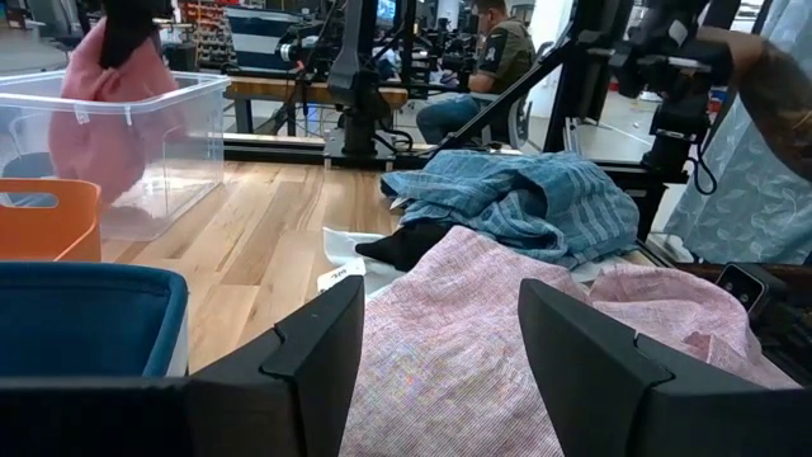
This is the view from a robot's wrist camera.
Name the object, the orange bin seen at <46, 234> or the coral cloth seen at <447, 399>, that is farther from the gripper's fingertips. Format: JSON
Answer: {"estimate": "orange bin"}
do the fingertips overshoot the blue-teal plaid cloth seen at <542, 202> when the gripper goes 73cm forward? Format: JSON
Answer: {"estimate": true}
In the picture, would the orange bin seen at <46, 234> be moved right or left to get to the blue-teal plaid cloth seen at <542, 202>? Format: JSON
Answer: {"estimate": "right"}
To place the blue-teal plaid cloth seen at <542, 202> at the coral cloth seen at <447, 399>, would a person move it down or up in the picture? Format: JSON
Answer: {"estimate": "down"}
